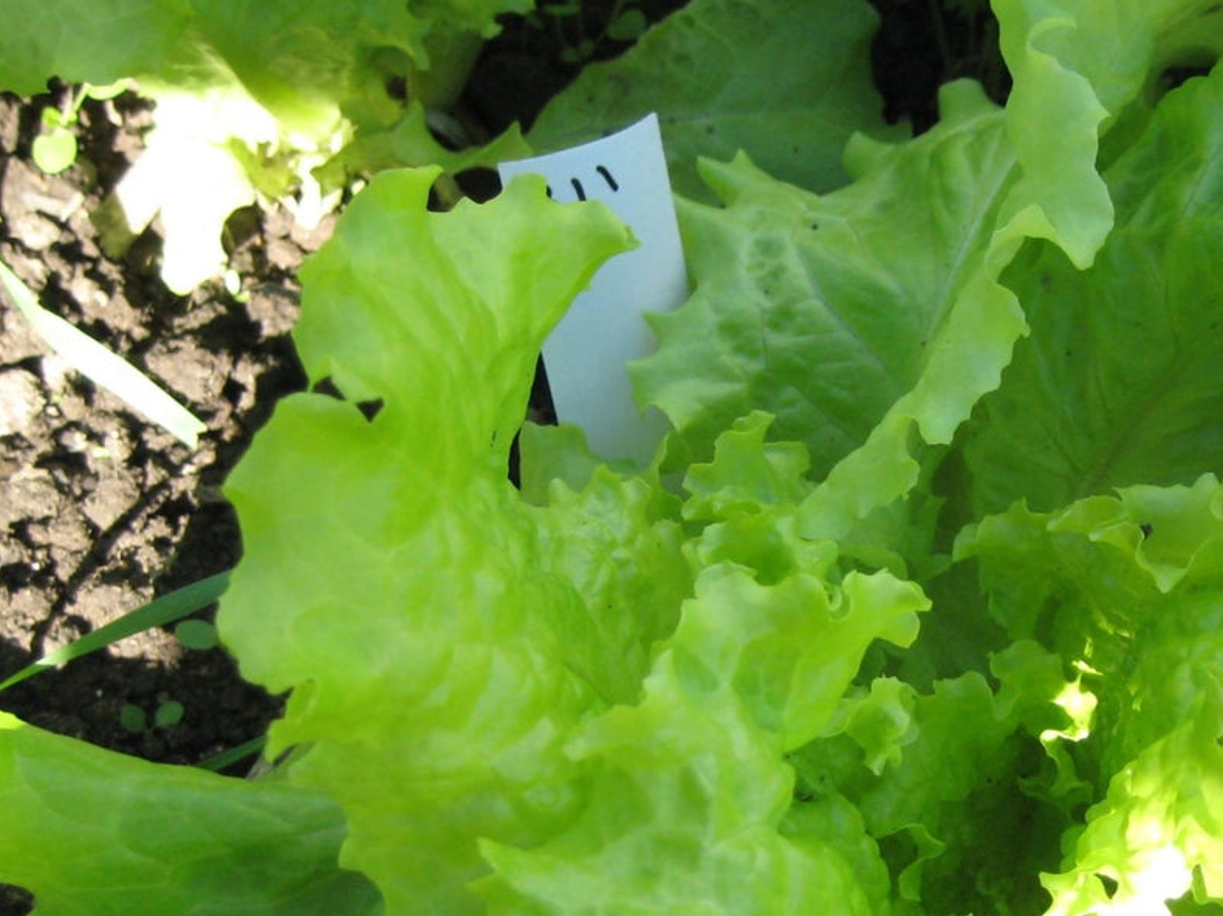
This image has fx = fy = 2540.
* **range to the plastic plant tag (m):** 0.369
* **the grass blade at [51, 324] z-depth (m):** 0.417
